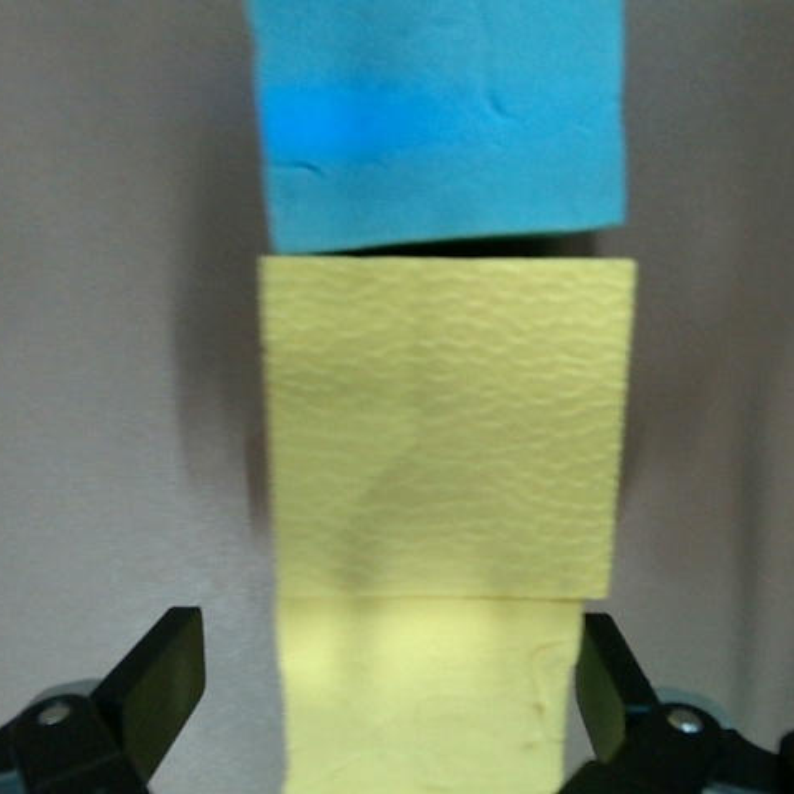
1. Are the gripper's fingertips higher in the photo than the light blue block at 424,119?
Nope
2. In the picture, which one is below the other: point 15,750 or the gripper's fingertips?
Point 15,750
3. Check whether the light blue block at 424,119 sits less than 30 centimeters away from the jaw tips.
Yep
